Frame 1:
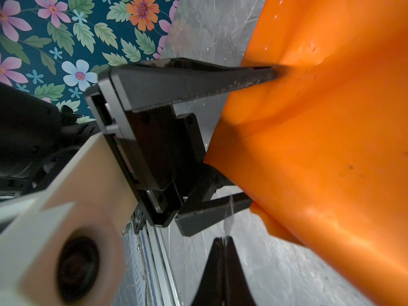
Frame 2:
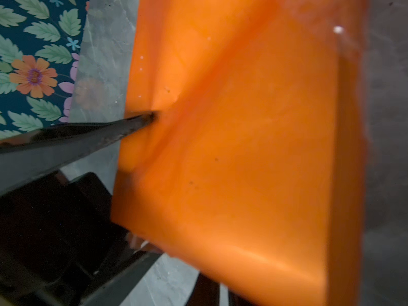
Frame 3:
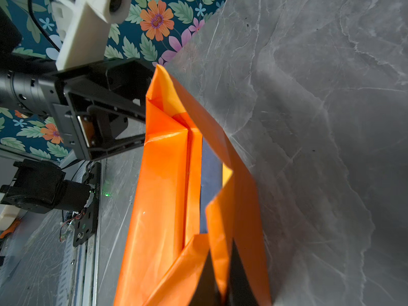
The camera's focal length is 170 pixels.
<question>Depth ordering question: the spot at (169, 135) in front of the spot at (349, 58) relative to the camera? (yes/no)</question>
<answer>Yes.</answer>
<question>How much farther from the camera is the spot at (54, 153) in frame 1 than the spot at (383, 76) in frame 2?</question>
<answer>5.1 centimeters.</answer>
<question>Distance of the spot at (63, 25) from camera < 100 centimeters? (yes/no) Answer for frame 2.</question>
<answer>Yes.</answer>
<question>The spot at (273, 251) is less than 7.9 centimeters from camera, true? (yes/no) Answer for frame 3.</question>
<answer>No.</answer>
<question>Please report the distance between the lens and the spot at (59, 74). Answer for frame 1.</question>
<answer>Approximately 56.0 centimeters.</answer>
